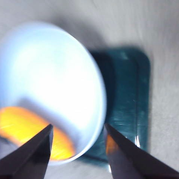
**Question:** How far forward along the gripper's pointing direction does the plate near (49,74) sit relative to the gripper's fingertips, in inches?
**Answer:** The plate near (49,74): 6.4 inches.

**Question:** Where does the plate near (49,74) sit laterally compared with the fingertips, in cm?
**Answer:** 4.8 centimeters left, more or less.

